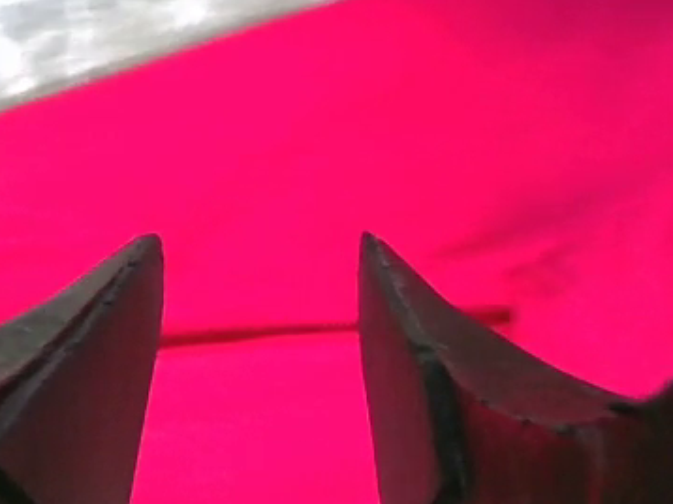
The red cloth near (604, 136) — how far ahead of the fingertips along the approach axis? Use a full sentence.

The red cloth near (604, 136) lies ahead of the gripper tips, along the gripper axis, by 7.5cm.

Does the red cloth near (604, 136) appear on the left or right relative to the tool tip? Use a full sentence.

To bring the tool in line with the red cloth near (604, 136), nudge it right.

